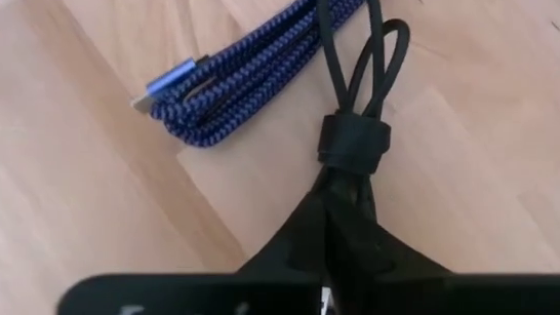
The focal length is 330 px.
depth of point (x=23, y=73)
Use millimeters. No need to be exact. Say it as you would aloud.
Answer:
one hundred three millimetres
the depth at point (x=524, y=96) in millimeters? No need to be exact. Say it as you would aloud.
Answer:
one hundred eleven millimetres
Need depth of point (x=55, y=214) from the camera. Use millimeters. No need to be exact. Say it as you would aloud.
Answer:
one hundred six millimetres
Looking at this photo, is point (x=464, y=43) or point (x=359, y=279) farther from where the picture was taken?
Answer:
point (x=464, y=43)
